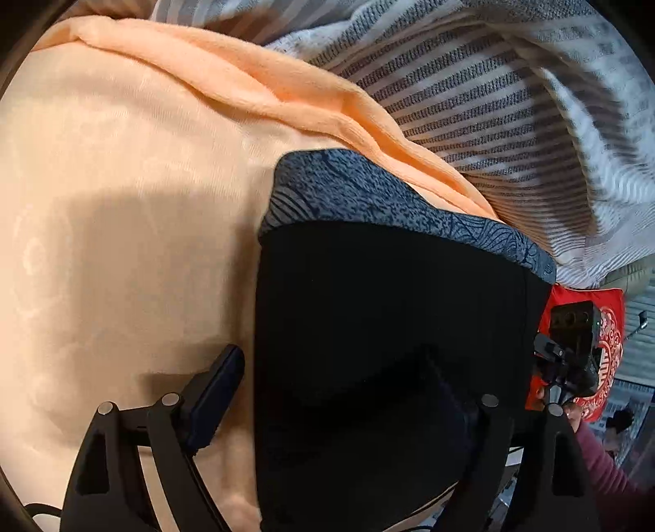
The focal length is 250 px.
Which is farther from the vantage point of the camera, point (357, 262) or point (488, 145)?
point (488, 145)

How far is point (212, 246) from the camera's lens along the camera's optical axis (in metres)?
0.117

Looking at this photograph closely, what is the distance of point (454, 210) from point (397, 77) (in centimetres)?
13.6

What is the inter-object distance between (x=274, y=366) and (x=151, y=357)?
0.209 ft

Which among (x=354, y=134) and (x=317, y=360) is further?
(x=354, y=134)

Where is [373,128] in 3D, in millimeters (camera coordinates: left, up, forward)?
(-31, 101, 147)

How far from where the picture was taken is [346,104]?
0.415ft

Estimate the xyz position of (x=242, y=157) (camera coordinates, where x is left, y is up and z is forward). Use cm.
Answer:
(4.7, 6.7, 12.1)

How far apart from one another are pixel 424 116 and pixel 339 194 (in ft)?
0.330

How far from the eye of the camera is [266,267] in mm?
111

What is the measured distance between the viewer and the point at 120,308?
0.285 feet

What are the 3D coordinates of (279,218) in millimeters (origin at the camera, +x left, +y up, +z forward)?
(22, 28, 112)

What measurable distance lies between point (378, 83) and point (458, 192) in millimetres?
130

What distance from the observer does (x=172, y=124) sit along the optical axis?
0.294 feet

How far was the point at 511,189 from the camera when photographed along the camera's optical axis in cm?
18.1

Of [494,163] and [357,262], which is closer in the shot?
[357,262]

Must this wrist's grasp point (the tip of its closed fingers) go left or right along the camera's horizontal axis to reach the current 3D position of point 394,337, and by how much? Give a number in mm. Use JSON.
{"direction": "right", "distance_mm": 30}

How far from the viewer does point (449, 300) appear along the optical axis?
0.121 metres

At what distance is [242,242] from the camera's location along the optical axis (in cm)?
12.6

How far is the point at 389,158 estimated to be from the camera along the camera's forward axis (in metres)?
0.169

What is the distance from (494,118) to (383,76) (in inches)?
3.08

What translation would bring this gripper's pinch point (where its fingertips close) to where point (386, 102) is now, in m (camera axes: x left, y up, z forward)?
(-0.039, 0.152, 0.004)

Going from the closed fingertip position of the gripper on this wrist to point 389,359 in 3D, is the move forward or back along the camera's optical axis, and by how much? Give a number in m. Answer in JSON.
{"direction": "back", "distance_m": 0.026}

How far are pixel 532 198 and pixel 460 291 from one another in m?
0.162

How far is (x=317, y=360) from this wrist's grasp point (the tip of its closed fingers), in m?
0.033
